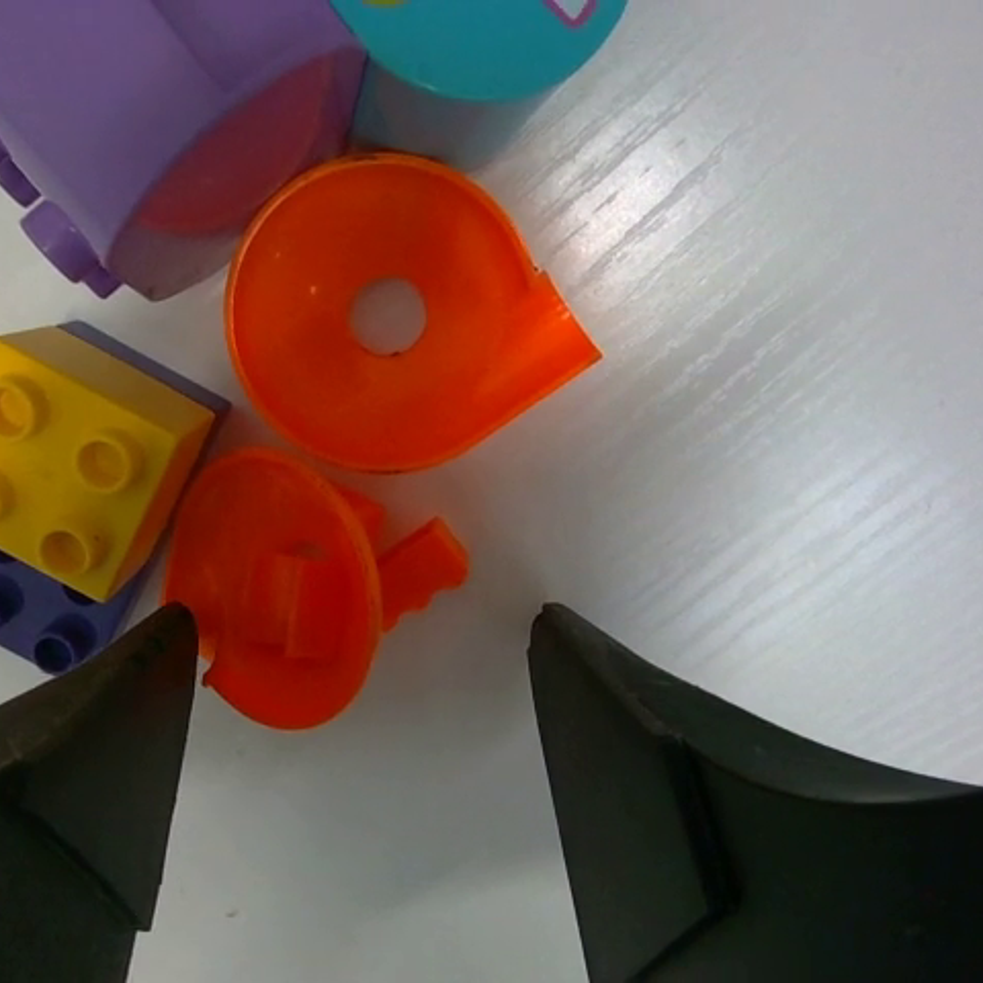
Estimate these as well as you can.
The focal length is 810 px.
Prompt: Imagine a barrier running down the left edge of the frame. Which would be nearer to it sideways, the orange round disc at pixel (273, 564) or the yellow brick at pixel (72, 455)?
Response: The yellow brick.

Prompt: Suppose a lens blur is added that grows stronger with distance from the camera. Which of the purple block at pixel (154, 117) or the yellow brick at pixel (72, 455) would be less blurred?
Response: The purple block.

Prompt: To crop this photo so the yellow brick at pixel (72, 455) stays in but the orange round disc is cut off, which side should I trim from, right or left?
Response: Right.

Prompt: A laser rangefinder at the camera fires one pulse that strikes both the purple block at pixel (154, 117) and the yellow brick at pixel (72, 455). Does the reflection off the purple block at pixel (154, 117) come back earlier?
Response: Yes.

